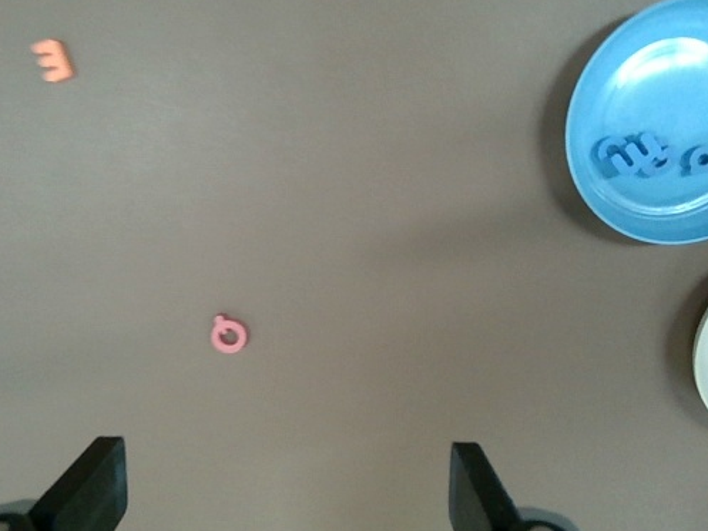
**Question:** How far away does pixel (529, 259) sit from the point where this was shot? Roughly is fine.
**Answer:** 514 mm

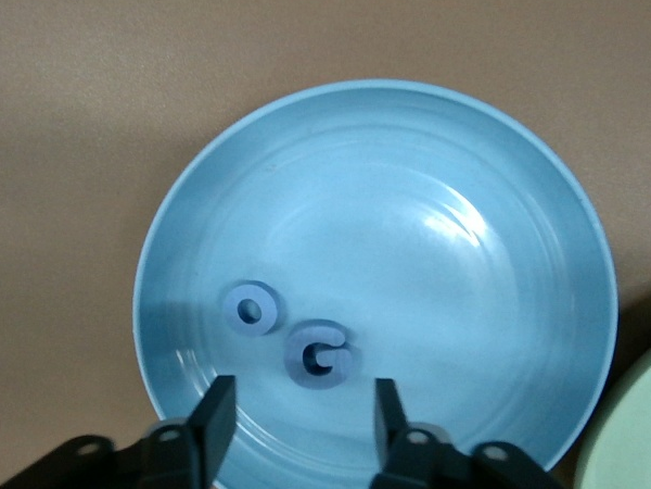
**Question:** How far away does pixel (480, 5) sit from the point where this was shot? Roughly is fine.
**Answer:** 174 mm

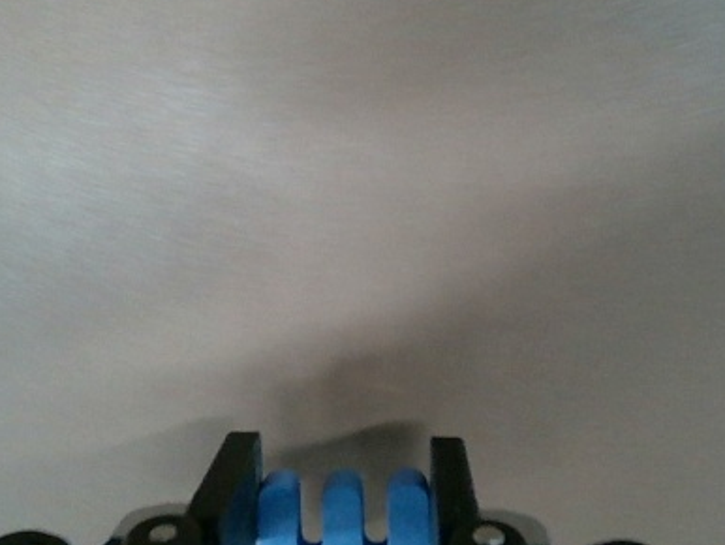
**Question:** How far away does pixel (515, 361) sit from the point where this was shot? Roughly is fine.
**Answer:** 180 mm

